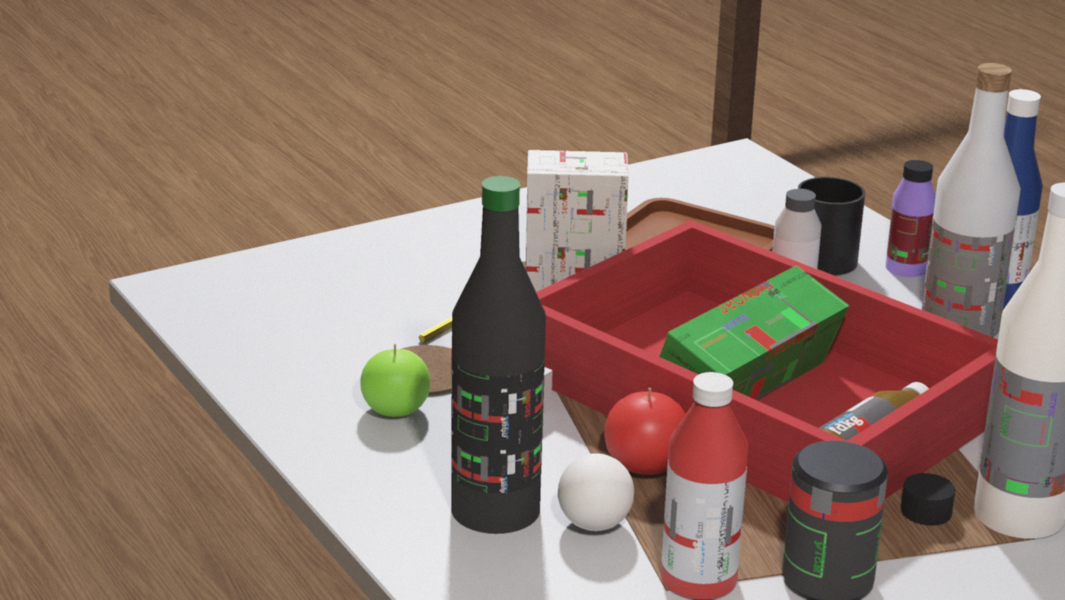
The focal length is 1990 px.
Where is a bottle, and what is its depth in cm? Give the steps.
Location: (911, 221)
Endpoints: (904, 276), (919, 160)
Apparent size = √((919 - 904)² + (276 - 160)²) = 117 px
Physical size ≈ 12.6 cm
Depth = focal length × physical size / apparent size = 1990 × 12.6 / 117 = 214.3 cm
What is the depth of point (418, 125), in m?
4.08
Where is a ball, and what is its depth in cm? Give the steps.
Location: (596, 492)
Endpoints: (557, 492), (633, 492)
Apparent size = 633 - 557 = 76 px
Physical size ≈ 6.2 cm
Depth = focal length × physical size / apparent size = 1990 × 6.2 / 76 = 162.3 cm
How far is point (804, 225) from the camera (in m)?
2.01
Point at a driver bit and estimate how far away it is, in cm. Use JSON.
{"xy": [435, 330], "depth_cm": 195.3}
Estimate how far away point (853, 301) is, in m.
1.90
